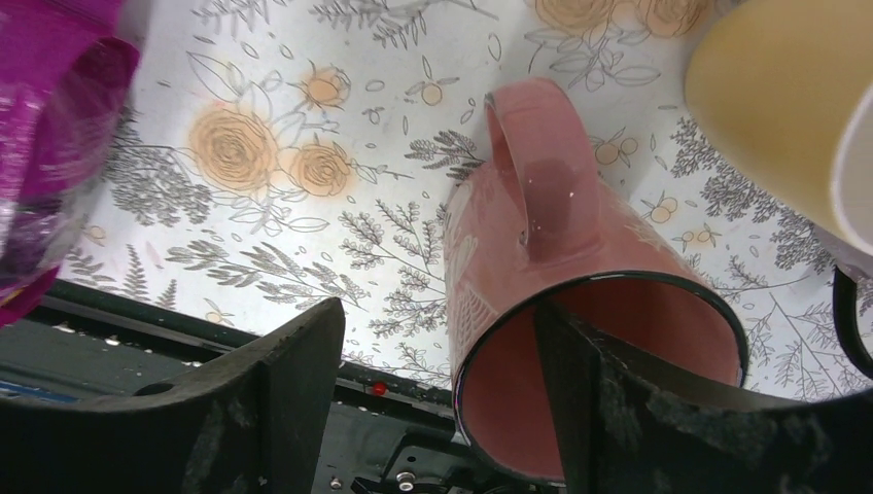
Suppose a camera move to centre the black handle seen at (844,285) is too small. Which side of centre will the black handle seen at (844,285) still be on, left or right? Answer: right
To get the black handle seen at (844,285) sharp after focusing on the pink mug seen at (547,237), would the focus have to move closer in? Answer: no
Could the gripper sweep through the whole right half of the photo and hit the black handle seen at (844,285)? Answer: yes
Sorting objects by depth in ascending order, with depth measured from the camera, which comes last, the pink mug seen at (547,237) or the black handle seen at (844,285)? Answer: the black handle
